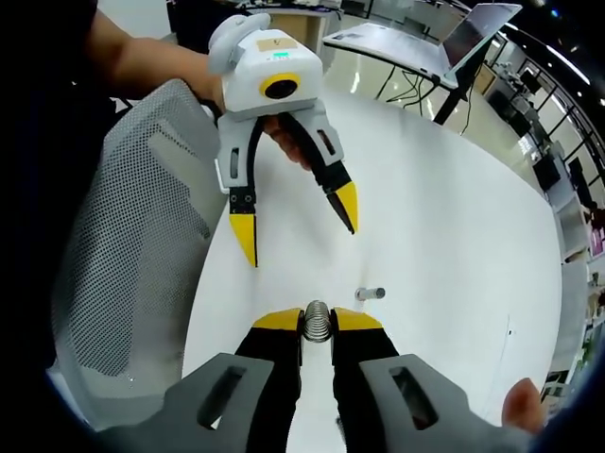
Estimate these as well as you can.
Query: Estimate the distance that separates the surface at (x=187, y=356) and the surface at (x=181, y=227).
Result: 0.172 meters
Query: Estimate the distance that separates the surface at (x=307, y=65) and the surface at (x=182, y=118).
Result: 0.176 meters
Query: Estimate the distance that separates the surface at (x=164, y=294) and the surface at (x=399, y=285).
Result: 0.311 meters
Query: Tell me which of the surface at (x=182, y=118) and the surface at (x=399, y=285) is more distant from the lens.
Result: the surface at (x=399, y=285)
Query: How far is the surface at (x=164, y=294) beyond the surface at (x=307, y=65) as seen from the camera?
Result: 0.104 meters
Query: In this picture, how far from the camera is the surface at (x=181, y=227)?
Result: 0.226 meters
